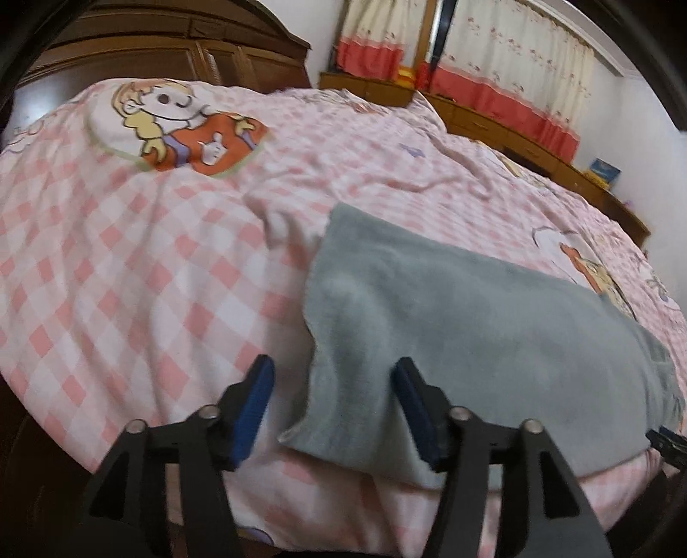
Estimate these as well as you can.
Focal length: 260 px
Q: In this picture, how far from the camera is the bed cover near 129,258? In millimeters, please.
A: Depth: 134 mm.
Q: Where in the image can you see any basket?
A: I can't see the basket here.
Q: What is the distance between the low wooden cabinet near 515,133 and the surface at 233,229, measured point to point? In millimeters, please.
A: Roughly 2486 mm.
